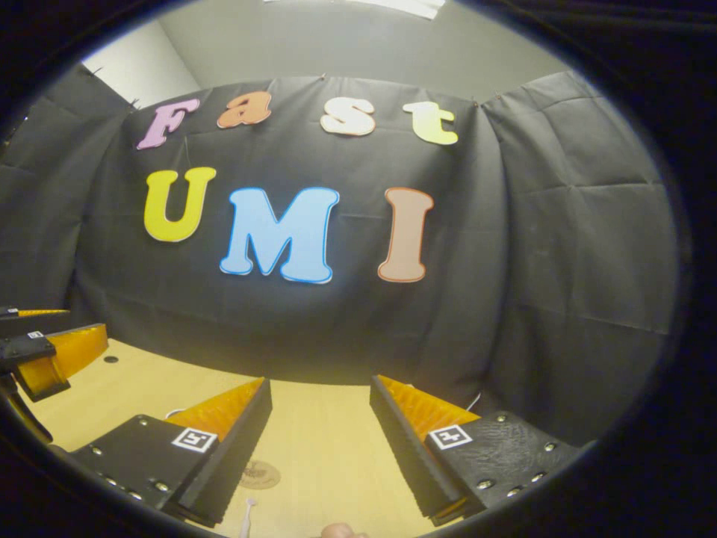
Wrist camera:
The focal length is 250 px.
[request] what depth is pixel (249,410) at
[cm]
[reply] 8.9 centimeters
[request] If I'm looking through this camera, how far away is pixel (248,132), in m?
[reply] 0.668 meters
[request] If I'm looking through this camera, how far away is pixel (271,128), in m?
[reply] 0.685 meters
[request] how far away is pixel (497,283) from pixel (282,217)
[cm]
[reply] 70.2 centimeters
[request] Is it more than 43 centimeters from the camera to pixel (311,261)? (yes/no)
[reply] Yes
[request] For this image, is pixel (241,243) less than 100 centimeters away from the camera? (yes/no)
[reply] Yes
